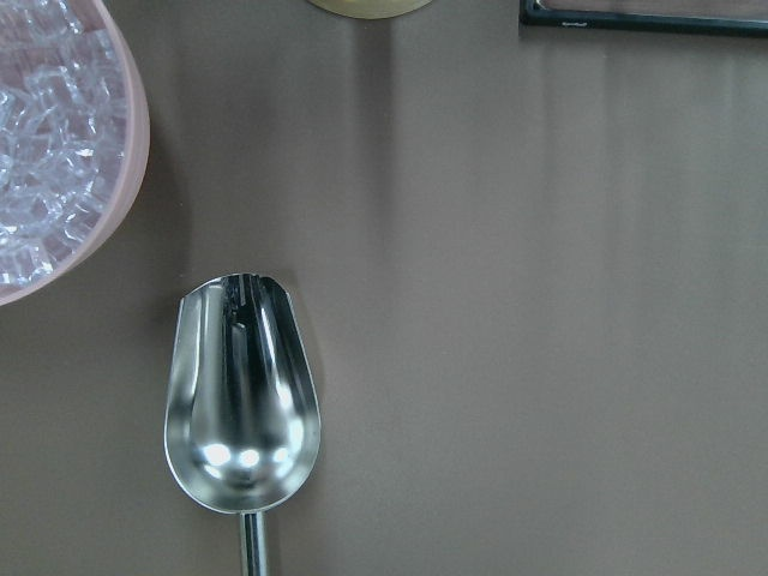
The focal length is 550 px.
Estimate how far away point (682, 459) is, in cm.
39.2
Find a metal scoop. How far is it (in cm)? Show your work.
Pixel: (241, 413)
Opposite edges: (166, 424), (319, 424)
Apparent size = 319 - 166 = 153 px
Physical size ≈ 9.5 cm
Depth = focal length · physical size / apparent size = 550 · 9.5 / 153 = 34.2 cm
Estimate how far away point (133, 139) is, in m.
0.270
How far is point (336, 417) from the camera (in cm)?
38.4
